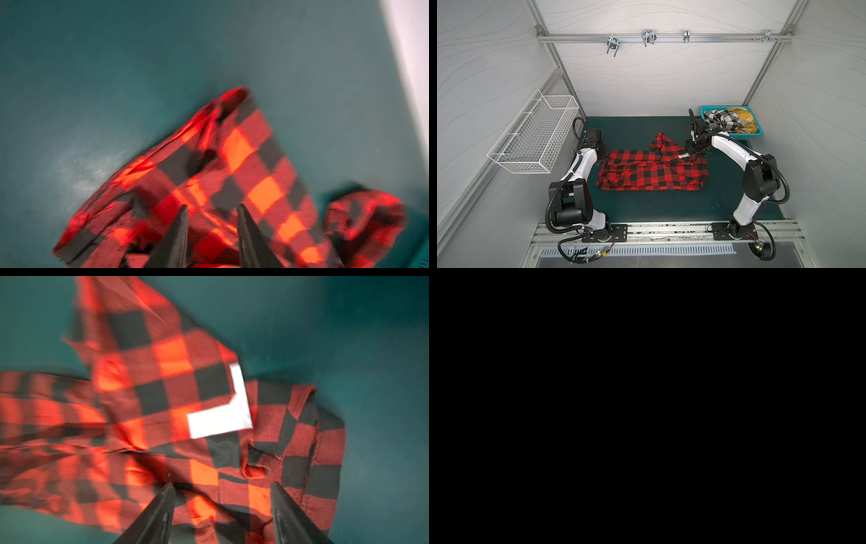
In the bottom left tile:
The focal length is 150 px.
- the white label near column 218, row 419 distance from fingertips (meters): 0.09
